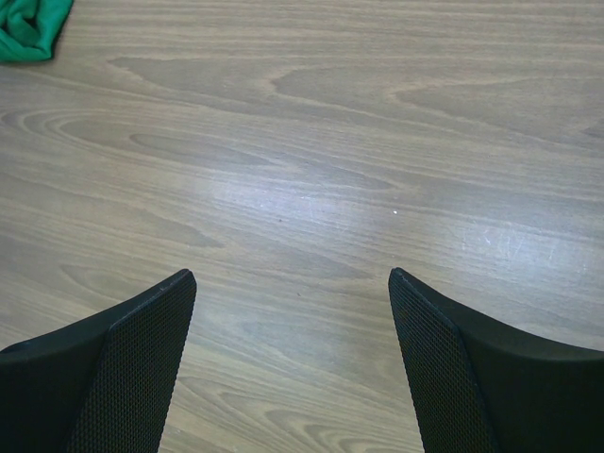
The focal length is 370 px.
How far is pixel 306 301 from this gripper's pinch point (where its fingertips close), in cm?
16.3

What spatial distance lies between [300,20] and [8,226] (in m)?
0.39

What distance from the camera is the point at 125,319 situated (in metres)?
0.10

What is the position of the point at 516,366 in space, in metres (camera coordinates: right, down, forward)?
(0.035, 0.023, 0.061)

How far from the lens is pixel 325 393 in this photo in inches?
11.75

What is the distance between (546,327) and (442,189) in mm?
120

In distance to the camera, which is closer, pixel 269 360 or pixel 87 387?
pixel 87 387

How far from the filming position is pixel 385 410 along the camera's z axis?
0.931 feet

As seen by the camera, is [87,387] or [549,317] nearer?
[87,387]

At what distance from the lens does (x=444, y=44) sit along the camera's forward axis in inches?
11.16

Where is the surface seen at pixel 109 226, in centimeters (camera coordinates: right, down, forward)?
(-19.7, -0.2, 37.0)

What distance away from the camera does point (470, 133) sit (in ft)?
0.90

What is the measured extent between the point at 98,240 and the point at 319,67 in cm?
27.3

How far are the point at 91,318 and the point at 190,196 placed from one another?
0.26 meters

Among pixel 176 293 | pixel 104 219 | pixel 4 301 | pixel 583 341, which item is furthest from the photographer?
pixel 4 301

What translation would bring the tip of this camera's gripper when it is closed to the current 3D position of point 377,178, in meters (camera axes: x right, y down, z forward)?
(0.063, -0.059, 0.145)

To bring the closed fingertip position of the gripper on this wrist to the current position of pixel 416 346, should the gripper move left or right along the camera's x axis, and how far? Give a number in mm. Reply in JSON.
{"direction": "right", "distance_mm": 41}

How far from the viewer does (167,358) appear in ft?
0.40

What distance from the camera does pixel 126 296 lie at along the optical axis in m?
0.36

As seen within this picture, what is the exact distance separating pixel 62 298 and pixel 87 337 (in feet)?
1.21

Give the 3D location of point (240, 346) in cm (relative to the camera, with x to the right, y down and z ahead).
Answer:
(-5.6, 10.3, 32.2)

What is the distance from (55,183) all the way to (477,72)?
0.42 meters

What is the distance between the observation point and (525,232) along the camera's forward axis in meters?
0.26

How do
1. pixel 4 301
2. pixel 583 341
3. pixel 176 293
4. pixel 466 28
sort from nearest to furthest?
1. pixel 176 293
2. pixel 583 341
3. pixel 466 28
4. pixel 4 301

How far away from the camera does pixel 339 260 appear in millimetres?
300

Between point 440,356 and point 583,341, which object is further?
point 583,341

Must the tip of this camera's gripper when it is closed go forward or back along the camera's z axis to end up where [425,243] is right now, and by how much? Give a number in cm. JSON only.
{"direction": "forward", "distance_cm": 13.2}
